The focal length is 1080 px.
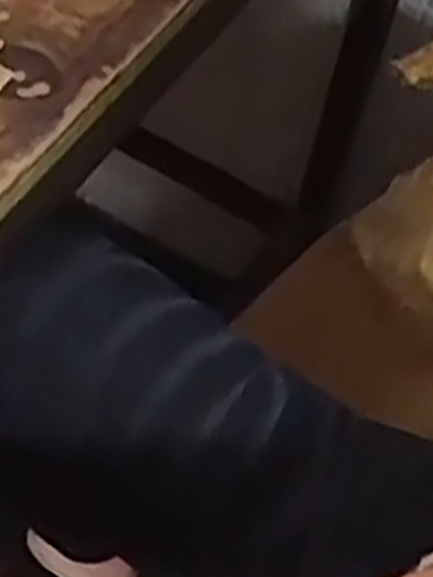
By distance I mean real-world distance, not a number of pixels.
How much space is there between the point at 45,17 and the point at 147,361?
157 mm

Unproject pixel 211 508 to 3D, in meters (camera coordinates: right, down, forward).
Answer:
(-0.002, 0.089, 0.440)

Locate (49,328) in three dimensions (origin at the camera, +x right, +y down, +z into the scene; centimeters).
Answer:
(-6.9, 1.7, 44.5)

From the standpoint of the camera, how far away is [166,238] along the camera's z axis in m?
1.250

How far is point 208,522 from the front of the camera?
442 millimetres

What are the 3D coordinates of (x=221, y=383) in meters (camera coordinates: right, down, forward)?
(0.002, 0.040, 0.464)

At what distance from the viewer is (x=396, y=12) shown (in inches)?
34.68

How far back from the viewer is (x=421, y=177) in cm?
60.7

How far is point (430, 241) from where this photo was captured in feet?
1.947

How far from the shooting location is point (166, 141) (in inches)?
44.45

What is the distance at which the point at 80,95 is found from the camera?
45.0 centimetres

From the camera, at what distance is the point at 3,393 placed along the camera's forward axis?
45.8 centimetres

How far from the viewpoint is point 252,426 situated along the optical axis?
1.488ft
